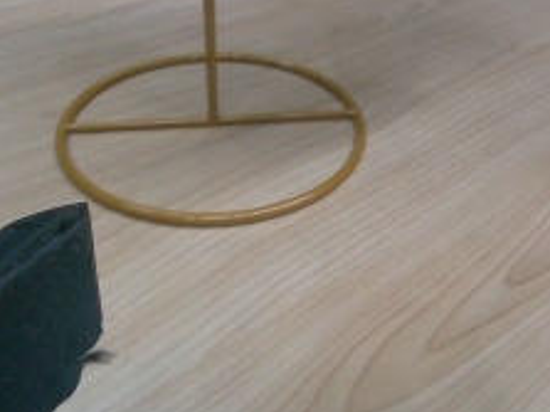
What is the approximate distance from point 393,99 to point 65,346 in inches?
10.49

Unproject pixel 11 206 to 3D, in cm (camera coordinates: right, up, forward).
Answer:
(-11.4, 0.0, 23.6)

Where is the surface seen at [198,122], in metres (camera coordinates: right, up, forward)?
(-0.040, 0.044, 0.283)

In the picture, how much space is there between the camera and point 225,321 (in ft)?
0.627

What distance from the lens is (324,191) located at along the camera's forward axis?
0.243 meters

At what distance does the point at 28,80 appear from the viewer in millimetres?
320

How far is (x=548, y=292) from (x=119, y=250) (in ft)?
0.559

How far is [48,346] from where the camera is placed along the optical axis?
0.259ft

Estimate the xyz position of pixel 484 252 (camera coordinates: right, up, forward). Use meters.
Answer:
(0.088, -0.020, 0.219)

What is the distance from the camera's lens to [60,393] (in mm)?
82

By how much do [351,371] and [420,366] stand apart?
0.078 ft

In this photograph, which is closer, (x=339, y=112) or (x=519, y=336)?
(x=519, y=336)

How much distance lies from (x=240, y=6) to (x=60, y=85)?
16.4cm

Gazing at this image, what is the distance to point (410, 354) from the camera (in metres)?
0.181

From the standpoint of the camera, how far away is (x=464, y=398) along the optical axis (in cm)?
16.9

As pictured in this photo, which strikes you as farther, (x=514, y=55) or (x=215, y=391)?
(x=514, y=55)

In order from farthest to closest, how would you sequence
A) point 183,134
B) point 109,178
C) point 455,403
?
1. point 183,134
2. point 109,178
3. point 455,403

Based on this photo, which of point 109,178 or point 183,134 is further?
point 183,134

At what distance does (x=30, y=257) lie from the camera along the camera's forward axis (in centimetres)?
7.6

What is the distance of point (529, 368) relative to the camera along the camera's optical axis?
17.7cm

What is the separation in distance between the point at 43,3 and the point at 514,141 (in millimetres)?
350

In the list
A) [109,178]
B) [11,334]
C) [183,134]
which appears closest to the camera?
[11,334]
